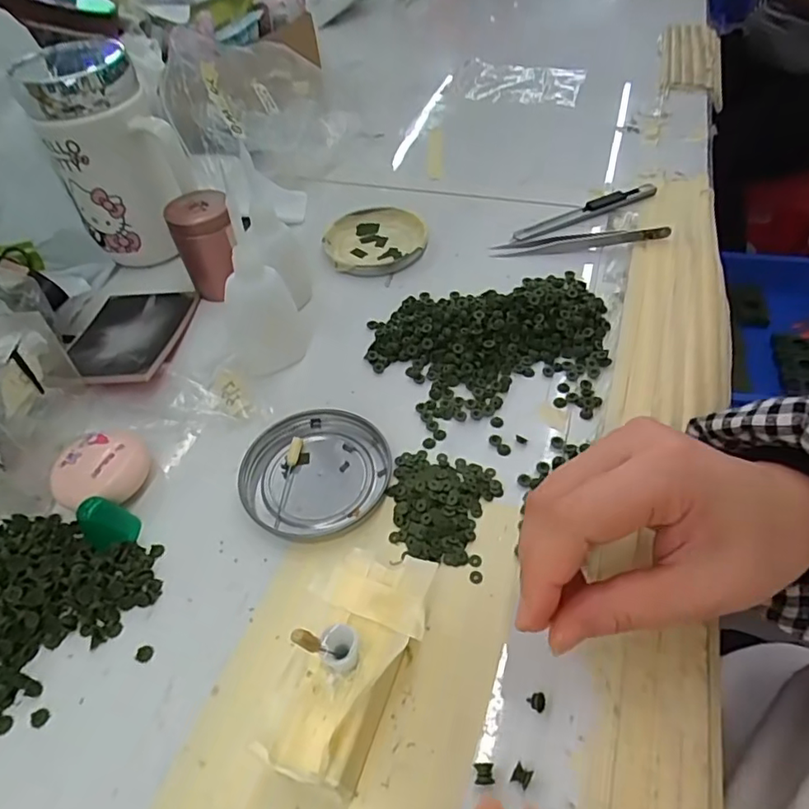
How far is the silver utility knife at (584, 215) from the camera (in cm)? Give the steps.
Opposite edges: (512, 239), (654, 186)
Real span parallel to the image plane: about 11.9 cm
Span in the image = sqrt((654 - 512)^2 + (239 - 186)^2) = 152 px
Focal length: about 570 px
Depth = focal length * real span / span in the image = 570 * 11.9 / 152 = 44.6 cm
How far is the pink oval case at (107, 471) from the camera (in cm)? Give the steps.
Opposite edges: (50, 471), (151, 471)
Real span parallel to the image plane: about 5.4 cm
Span in the image = 151 - 50 = 101 px
Depth = focal length * real span / span in the image = 570 * 5.4 / 101 = 30.5 cm
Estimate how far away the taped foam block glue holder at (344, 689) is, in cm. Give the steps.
Opposite edges: (371, 552), (302, 784)
Real span parallel to the image plane: about 9.6 cm
Span in the image = sqrt((371 - 302)^2 + (784 - 552)^2) = 242 px
Depth = focal length * real span / span in the image = 570 * 9.6 / 242 = 22.6 cm
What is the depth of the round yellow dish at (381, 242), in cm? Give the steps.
Opposite edges: (324, 251), (427, 232)
Real span parallel to the image plane: about 8.2 cm
Span in the image = sqrt((427 - 324)^2 + (251 - 232)^2) = 105 px
Depth = focal length * real span / span in the image = 570 * 8.2 / 105 = 44.5 cm
